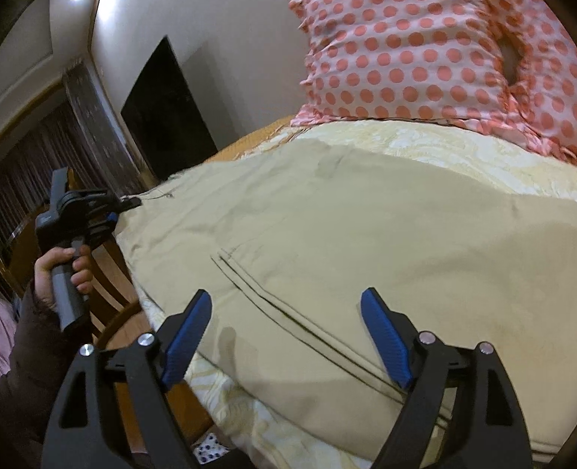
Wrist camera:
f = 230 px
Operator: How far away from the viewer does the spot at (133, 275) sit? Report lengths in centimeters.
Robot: 20.7 cm.
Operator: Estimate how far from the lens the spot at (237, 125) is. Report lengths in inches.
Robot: The spot at (237, 125) sits about 34.3 in away.
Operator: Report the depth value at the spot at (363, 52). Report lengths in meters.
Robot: Somewhere near 0.309 m.
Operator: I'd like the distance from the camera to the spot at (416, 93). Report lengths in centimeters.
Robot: The depth is 28.6 cm.
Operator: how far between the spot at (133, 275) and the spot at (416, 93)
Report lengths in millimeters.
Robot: The distance is about 482 mm.
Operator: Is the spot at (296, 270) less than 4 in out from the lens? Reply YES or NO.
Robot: NO.
